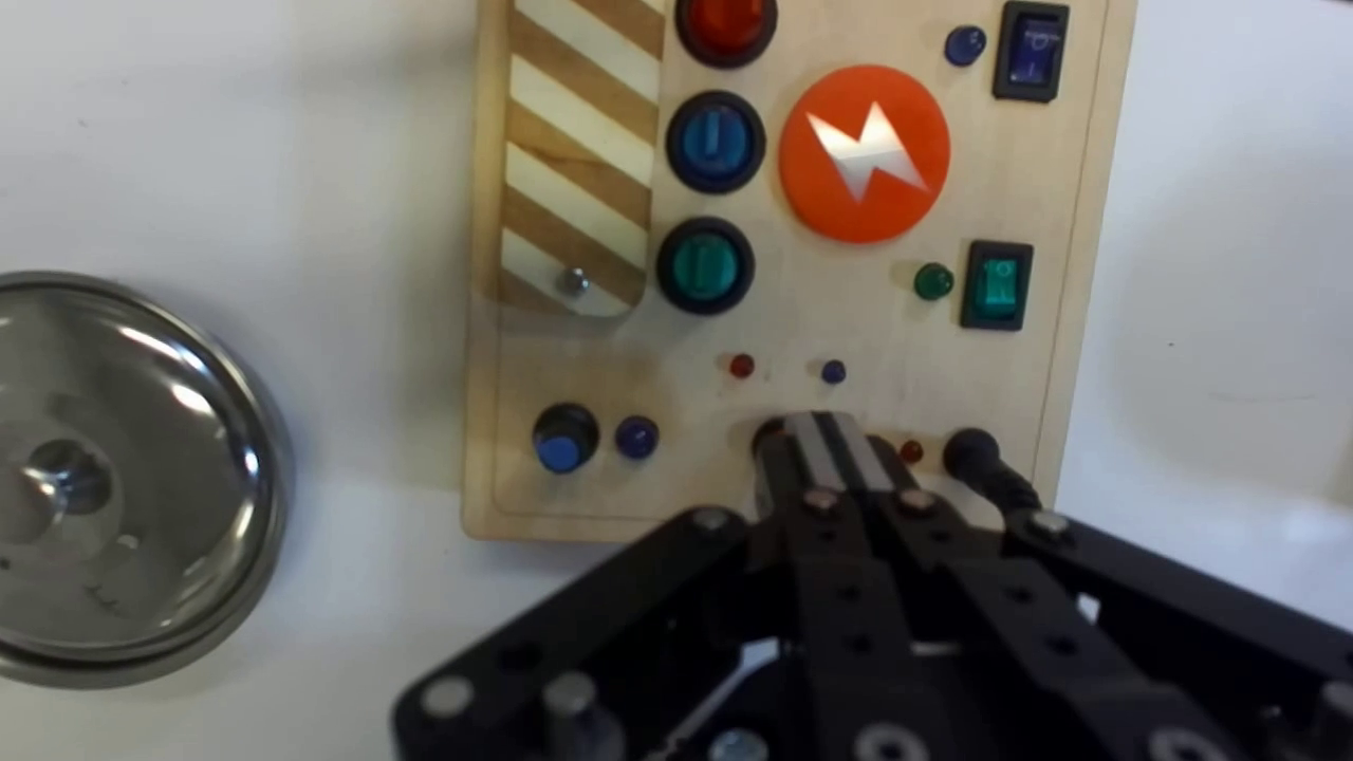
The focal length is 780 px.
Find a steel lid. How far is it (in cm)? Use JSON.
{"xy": [127, 476], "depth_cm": 17.7}
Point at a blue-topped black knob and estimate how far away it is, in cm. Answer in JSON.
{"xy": [564, 438], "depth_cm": 17.0}
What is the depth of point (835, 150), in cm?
17.6
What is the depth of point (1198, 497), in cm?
23.3
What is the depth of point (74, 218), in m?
0.197
